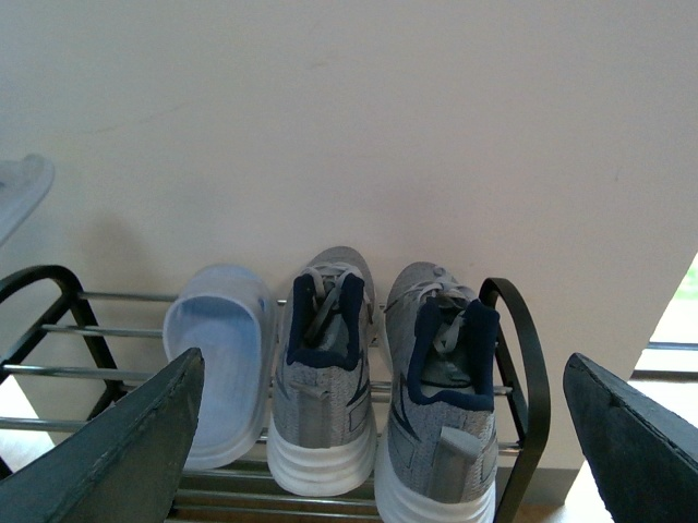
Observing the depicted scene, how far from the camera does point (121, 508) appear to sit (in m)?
0.07

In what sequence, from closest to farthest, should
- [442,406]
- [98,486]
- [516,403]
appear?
[98,486] → [442,406] → [516,403]

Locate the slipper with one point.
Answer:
(219, 361)

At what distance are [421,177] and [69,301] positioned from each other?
0.41 meters

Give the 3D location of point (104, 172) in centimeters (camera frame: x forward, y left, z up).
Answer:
(45.1, 25.7, 9.8)

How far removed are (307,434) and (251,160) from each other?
278mm

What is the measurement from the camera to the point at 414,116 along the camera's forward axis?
412 millimetres

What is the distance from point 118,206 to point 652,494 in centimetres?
51.2

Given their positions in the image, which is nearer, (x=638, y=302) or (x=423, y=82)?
(x=423, y=82)

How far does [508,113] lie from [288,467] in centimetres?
35.9

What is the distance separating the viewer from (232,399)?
0.34m

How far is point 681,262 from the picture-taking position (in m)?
0.49

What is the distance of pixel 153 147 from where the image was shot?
17.24 inches

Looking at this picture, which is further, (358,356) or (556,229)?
(556,229)

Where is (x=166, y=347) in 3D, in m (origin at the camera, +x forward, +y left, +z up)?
(0.383, 0.162, -0.072)

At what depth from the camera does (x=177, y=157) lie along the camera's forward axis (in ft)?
1.45

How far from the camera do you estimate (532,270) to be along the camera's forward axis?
49.8 centimetres

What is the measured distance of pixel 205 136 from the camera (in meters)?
0.43
